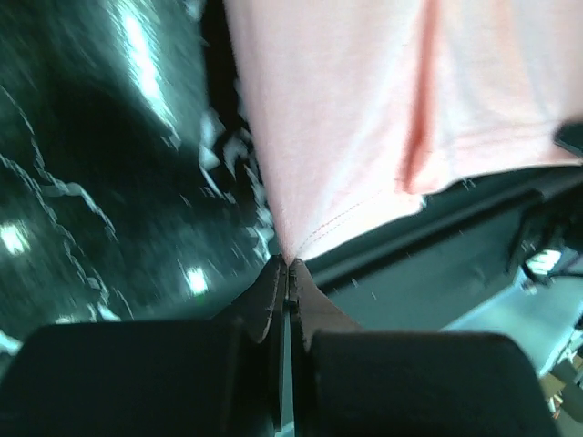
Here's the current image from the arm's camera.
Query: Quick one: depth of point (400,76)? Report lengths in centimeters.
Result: 16.5 cm
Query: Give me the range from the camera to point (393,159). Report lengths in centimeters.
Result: 18.3 cm
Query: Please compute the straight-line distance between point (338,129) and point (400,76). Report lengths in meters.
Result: 0.039 m
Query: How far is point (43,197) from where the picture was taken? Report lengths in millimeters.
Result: 121 mm
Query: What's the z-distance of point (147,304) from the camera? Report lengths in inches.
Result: 6.4 in
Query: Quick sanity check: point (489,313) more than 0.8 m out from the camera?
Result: nope
